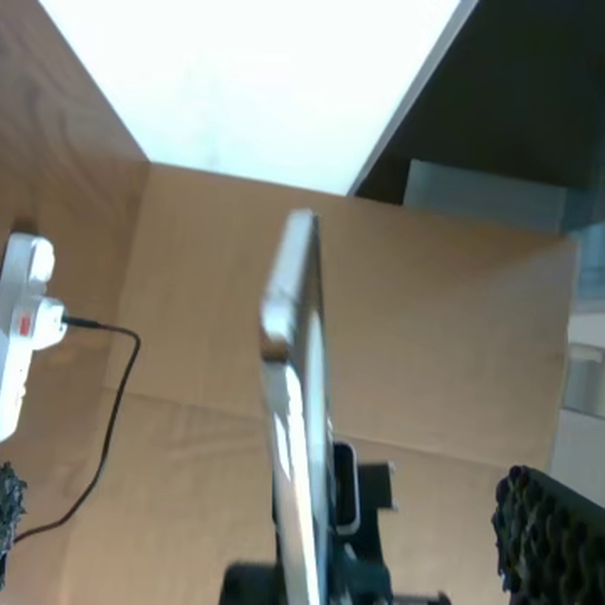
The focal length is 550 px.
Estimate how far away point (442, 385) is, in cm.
92.0
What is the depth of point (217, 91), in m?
0.63
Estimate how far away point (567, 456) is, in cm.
285.3
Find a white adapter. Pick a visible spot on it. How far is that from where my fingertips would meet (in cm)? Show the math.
Where the fingertips would meet: pixel (256, 496), depth: about 9.5 cm
White adapter: pixel (29, 328), depth: about 50.4 cm
Forward = object depth - fingertip depth = 50.4 - 9.5 = 40.9 cm
Right of the fingertips: about -21.5 cm
Down from the fingertips: about -1.0 cm
Straight-line distance = sqrt(forward^2 + right^2 + down^2) = sqrt(40.9^2 + (-21.5)^2 + (-1.0)^2) = 46.2 cm
